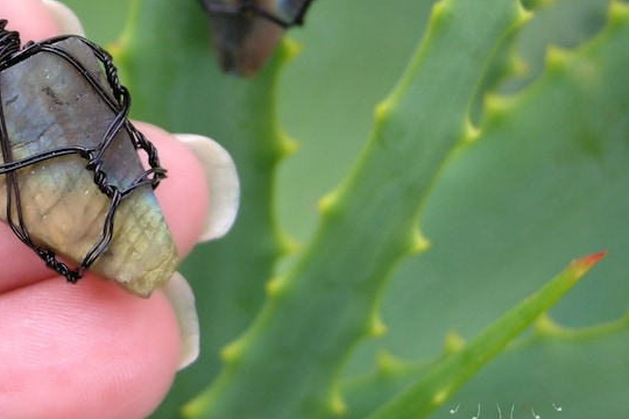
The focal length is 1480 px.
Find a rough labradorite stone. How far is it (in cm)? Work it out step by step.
Location: (65, 178)
Opposite edges: (0, 73), (152, 290)
Span in the image = sqrt((152 - 0)^2 + (290 - 73)^2) = 265 px
Real span ≈ 3.0 cm
Depth = focal length * real span / span in the image = 1480 * 3.0 / 265 = 16.8 cm
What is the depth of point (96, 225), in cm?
16.7
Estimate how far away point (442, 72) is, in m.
0.183
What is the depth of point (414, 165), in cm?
18.4
